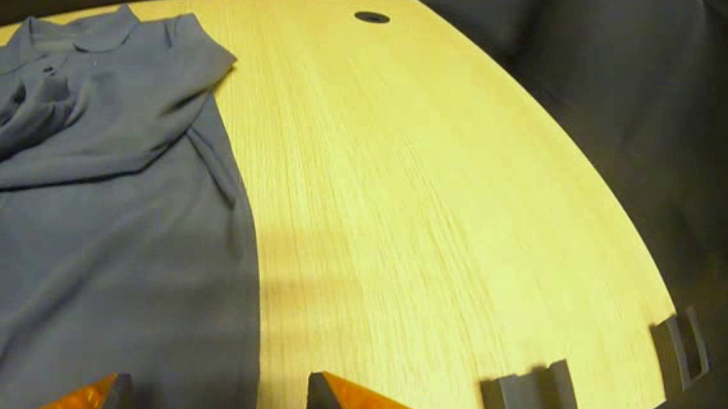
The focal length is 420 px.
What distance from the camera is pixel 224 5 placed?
1.797 feet

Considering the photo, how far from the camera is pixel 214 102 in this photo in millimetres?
323

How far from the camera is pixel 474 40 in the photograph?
745mm

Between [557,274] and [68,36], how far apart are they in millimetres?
651

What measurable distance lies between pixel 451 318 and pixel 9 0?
2.616 feet

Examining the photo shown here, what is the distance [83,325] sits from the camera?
0.549ft

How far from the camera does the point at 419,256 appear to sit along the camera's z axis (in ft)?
0.834

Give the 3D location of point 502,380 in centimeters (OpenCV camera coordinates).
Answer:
(8.1, 9.8, 18.9)

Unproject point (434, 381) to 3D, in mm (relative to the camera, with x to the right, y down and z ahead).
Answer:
(44, 101, 198)

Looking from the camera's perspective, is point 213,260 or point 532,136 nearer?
point 213,260

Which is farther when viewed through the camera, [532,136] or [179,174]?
[532,136]

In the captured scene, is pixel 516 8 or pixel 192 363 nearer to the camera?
pixel 192 363

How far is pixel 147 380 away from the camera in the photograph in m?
0.160

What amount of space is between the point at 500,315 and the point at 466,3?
2.241 feet

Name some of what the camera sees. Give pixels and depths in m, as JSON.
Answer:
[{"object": "garment", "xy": [78, 251], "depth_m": 0.194}]

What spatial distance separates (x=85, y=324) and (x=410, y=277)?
0.185 meters

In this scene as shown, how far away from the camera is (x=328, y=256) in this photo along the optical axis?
24.2 cm

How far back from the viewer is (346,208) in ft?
0.893
